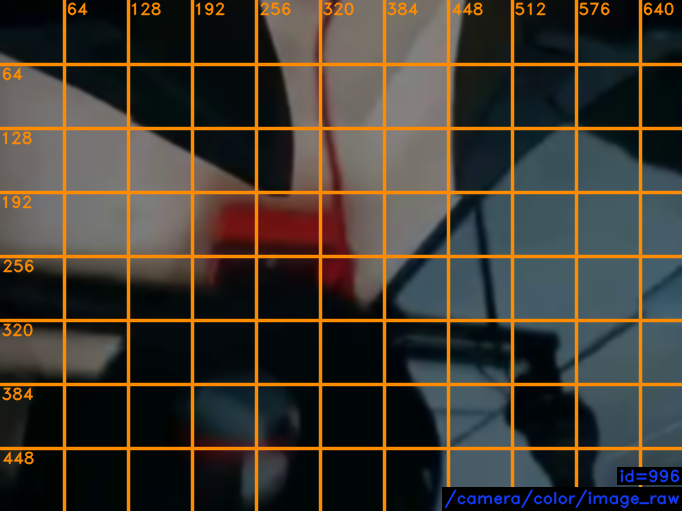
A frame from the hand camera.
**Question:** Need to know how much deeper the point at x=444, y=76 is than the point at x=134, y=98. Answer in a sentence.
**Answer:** That's about 34.3cm.

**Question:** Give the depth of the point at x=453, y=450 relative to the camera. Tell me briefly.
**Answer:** Roughly 361.7cm from the viewpoint.

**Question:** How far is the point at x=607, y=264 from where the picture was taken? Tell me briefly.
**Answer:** 207.3cm or so.

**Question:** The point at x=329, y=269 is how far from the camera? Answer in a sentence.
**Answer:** The point at x=329, y=269 sits about 53.7cm away.

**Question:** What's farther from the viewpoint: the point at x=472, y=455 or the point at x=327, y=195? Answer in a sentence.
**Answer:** The more distant is the point at x=472, y=455.

